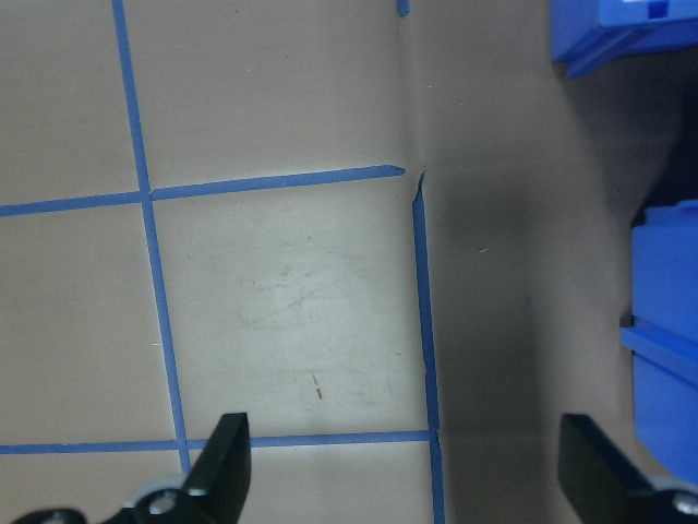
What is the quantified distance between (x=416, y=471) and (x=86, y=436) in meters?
0.322

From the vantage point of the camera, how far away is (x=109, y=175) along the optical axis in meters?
0.452

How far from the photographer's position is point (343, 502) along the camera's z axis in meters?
0.475

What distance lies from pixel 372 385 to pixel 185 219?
0.734ft

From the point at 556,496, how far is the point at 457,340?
0.554 ft

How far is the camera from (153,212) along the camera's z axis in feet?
1.486

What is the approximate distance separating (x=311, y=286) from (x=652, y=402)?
0.935 feet

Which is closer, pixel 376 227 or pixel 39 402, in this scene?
pixel 376 227

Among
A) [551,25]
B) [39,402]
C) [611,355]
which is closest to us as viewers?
[551,25]

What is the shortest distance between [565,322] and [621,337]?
0.047 metres

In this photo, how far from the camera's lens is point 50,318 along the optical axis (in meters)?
0.480

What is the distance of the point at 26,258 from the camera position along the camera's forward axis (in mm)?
473

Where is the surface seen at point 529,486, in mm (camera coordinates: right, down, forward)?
(158, 201, 452)

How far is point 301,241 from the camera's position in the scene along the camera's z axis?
1.450 feet

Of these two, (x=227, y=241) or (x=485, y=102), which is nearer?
(x=485, y=102)

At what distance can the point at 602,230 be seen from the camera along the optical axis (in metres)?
0.413

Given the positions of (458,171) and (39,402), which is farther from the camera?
(39,402)

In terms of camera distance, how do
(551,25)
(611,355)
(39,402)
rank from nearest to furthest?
(551,25), (611,355), (39,402)

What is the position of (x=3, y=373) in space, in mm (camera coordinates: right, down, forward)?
(-345, 110, 495)

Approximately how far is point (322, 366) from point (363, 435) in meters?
0.074

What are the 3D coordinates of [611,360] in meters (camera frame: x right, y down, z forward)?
(0.219, 0.083, 0.428)

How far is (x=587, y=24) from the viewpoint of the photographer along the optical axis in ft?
0.969

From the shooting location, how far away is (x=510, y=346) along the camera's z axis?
1.428ft
